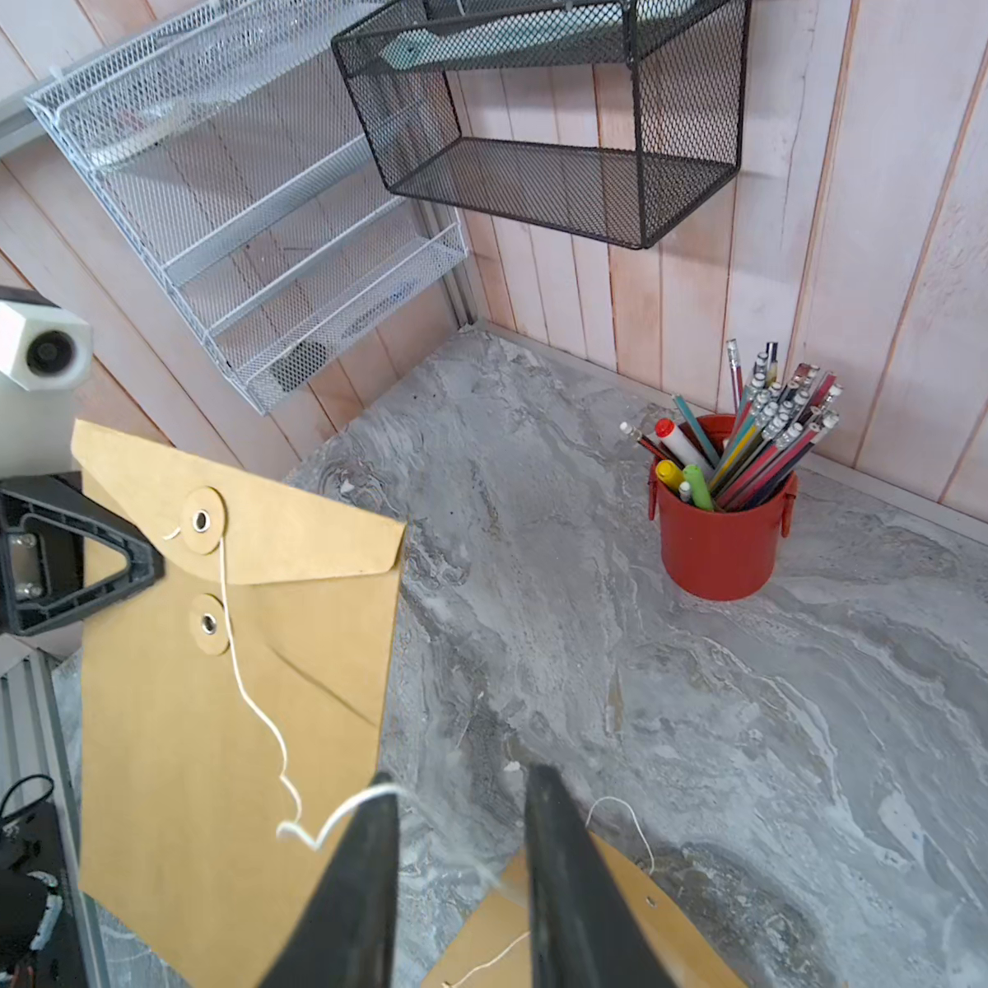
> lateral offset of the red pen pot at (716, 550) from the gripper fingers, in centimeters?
Right 18.8 cm.
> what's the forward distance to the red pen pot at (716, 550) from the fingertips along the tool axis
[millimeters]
Around 299 mm.
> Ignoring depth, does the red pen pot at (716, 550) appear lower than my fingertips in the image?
No.
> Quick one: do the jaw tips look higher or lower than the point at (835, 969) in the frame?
Higher.
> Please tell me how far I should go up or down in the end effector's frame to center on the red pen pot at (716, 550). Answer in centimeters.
Down 14.2 cm.
